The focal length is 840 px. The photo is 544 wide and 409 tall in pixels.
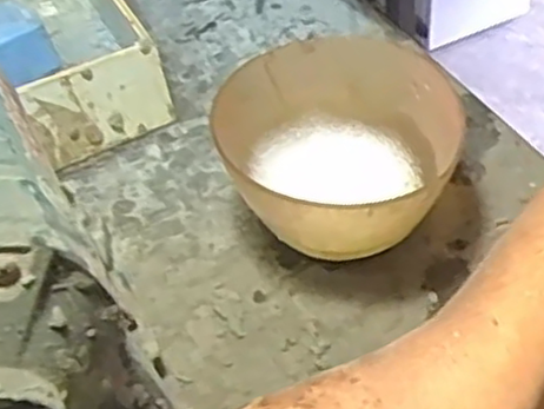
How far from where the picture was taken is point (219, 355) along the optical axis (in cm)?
43.4

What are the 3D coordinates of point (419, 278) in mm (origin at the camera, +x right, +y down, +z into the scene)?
(80, 40, 456)

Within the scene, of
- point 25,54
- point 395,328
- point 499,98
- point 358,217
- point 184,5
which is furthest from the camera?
point 499,98

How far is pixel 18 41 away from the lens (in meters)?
0.555

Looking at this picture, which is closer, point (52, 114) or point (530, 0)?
point (52, 114)

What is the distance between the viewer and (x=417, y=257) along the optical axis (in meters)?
0.464

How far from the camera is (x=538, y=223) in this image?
0.868ft

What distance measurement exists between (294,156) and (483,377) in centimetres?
24.2

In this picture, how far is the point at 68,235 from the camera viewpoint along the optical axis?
0.955ft

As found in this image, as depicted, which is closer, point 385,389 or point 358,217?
point 385,389

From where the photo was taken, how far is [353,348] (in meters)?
0.429

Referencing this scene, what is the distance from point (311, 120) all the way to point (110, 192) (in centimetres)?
13.5

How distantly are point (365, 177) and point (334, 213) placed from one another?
0.081 m

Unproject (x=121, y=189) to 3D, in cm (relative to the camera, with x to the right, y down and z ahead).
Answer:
(-9.2, -0.9, 51.9)

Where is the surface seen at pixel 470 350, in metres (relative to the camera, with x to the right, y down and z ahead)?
(0.056, 0.042, 0.239)

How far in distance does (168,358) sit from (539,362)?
236 millimetres

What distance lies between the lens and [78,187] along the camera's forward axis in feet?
1.719

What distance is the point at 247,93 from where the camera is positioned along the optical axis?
456 millimetres

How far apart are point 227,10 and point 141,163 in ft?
0.530

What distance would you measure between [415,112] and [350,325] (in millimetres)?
118

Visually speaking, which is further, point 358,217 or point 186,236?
point 186,236

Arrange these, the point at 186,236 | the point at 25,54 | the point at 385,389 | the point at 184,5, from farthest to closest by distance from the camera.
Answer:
1. the point at 184,5
2. the point at 25,54
3. the point at 186,236
4. the point at 385,389

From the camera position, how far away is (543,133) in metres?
1.554
